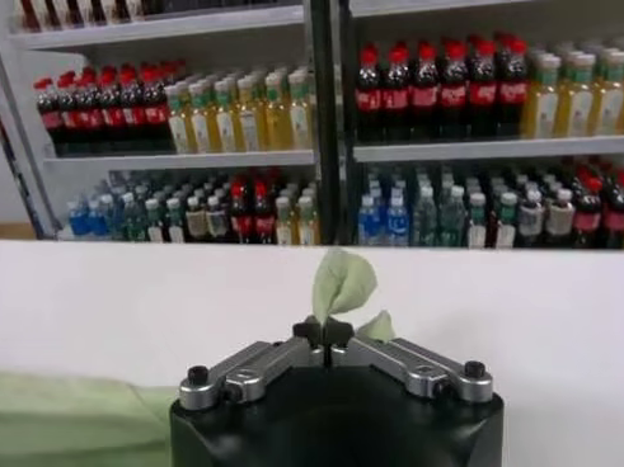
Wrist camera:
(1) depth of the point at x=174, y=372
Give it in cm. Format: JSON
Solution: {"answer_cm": 32.7}
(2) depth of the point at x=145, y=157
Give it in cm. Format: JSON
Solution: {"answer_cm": 124.2}
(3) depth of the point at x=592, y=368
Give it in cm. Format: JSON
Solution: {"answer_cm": 29.8}
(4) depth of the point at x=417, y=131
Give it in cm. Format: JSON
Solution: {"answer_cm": 112.9}
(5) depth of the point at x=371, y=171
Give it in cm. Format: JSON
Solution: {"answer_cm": 138.6}
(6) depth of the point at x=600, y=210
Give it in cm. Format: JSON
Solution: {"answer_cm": 108.5}
